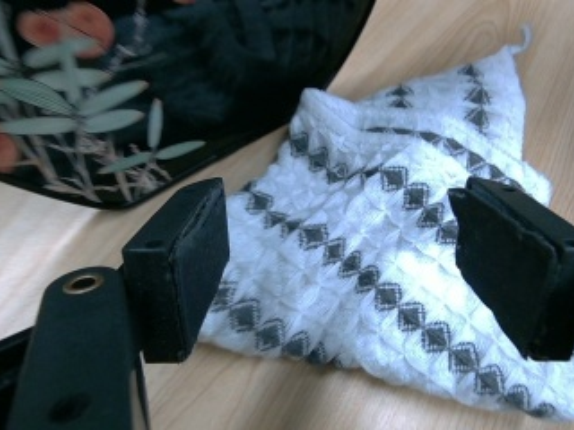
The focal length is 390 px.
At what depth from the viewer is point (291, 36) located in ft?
0.507

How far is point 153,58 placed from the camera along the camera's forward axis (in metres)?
0.124

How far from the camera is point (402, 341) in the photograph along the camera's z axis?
0.131m

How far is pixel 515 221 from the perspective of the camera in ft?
0.257

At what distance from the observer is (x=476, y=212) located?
9.2 centimetres

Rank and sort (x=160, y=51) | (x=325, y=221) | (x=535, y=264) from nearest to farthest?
(x=535, y=264) → (x=160, y=51) → (x=325, y=221)

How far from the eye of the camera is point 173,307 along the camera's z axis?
7.7 cm

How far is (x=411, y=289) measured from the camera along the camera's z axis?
135 mm

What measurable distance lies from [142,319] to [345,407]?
8.8cm

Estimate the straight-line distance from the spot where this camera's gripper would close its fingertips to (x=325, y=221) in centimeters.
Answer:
4.1

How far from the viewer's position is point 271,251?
5.75 inches

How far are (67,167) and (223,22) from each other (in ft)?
0.226

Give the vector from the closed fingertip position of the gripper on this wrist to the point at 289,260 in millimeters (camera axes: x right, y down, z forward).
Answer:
(-12, 21, 36)

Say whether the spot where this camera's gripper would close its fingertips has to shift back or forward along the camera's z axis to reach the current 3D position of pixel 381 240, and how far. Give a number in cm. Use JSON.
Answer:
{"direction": "forward", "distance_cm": 3.5}

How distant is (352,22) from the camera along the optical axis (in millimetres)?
173

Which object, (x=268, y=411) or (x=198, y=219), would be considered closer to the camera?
(x=198, y=219)

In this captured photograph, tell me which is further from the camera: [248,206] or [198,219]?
[248,206]

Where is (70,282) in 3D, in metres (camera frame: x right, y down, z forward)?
(-0.040, 0.013, 0.075)

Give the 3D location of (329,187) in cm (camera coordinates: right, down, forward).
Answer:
(1.8, -1.1, 15.9)

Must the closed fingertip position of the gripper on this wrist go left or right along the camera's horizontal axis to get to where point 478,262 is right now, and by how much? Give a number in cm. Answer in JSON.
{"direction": "right", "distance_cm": 3.4}

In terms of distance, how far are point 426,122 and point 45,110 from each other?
13.2 cm

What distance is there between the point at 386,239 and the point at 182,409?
0.090 meters

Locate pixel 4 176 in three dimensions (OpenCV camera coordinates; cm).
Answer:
(-8.1, -1.1, 11.8)

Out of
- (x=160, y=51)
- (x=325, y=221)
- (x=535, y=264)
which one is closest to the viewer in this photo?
(x=535, y=264)

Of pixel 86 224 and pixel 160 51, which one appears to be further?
pixel 86 224

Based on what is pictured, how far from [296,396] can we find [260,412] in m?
0.013

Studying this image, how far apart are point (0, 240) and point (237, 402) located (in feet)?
0.342
